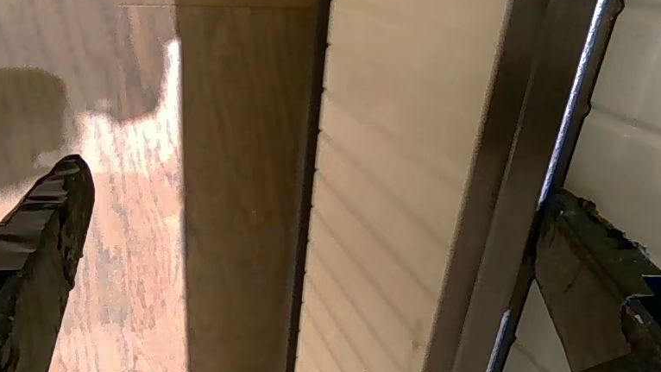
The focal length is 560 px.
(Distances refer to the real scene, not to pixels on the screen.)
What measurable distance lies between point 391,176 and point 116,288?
10.79 inches

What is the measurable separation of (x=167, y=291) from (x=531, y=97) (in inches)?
13.92

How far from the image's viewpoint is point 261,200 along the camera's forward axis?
0.421 metres

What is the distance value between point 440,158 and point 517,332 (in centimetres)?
5.9

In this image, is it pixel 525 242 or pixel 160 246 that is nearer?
pixel 525 242

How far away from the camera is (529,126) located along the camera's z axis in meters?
0.130

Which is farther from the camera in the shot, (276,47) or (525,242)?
(276,47)

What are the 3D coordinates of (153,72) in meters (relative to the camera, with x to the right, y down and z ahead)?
(-0.114, -0.073, 0.349)

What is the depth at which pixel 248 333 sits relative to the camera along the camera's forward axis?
1.546 feet

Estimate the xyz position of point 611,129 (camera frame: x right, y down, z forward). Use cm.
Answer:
(5.8, -1.1, 12.6)

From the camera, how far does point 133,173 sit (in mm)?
371

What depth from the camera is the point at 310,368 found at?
1.052 feet

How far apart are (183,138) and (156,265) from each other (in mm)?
103

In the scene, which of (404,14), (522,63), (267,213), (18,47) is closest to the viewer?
(522,63)

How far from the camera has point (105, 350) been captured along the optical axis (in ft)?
1.381

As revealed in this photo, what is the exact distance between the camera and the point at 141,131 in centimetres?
36.1

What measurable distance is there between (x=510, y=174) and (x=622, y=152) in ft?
0.072

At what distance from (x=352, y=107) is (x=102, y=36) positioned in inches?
7.05

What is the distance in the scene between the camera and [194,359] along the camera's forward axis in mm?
460

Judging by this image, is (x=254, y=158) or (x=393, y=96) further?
(x=254, y=158)

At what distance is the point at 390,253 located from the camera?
0.724 ft

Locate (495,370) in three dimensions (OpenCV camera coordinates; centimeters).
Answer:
(4.4, 5.0, 15.4)

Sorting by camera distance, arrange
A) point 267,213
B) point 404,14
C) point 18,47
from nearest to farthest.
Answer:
point 404,14, point 18,47, point 267,213
